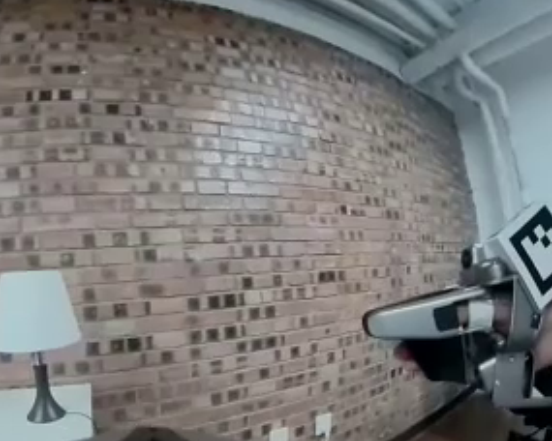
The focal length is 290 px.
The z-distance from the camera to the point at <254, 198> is 121.3 cm.
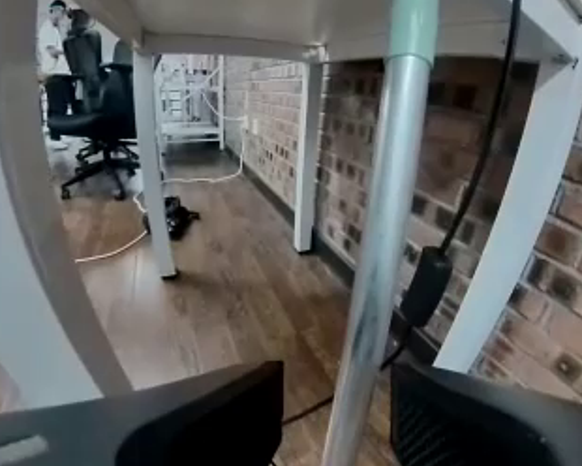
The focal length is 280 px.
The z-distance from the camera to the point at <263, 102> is 149.4 cm.
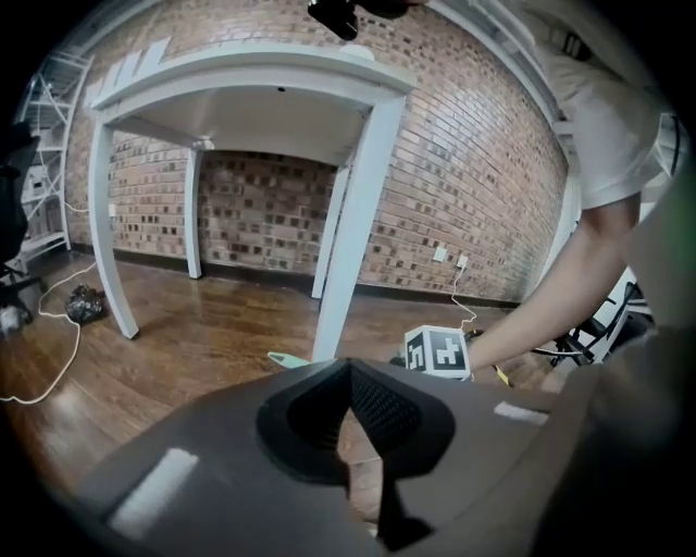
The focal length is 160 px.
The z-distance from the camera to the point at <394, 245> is 96.1 cm.
